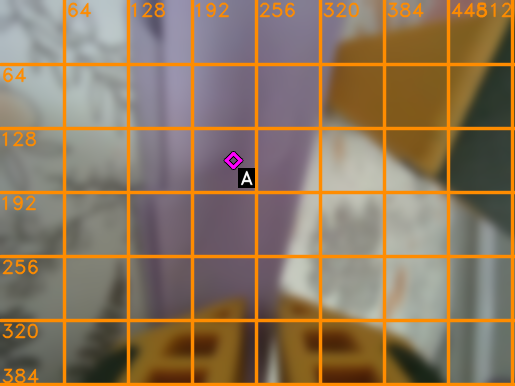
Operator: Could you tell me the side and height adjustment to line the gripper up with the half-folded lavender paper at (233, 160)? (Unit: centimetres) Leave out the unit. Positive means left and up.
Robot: (0.8, 4.0)
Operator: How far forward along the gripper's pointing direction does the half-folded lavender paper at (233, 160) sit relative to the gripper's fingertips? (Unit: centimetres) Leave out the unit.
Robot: 1.9
